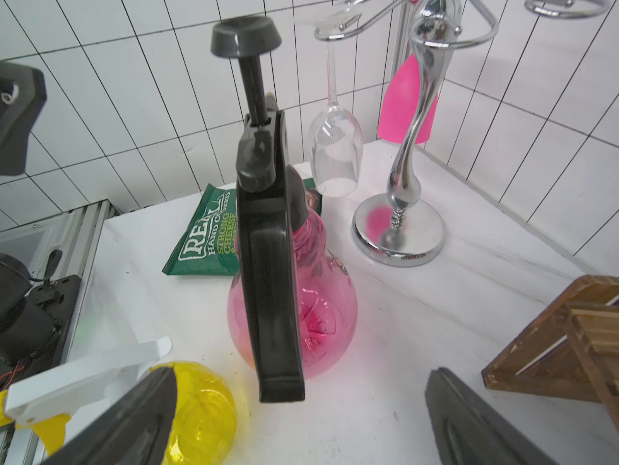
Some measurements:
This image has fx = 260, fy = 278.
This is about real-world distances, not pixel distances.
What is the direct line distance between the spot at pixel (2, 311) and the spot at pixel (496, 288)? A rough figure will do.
0.62 m
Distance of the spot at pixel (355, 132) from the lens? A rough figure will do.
0.31 m
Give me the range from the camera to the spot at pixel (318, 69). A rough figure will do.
0.58 m
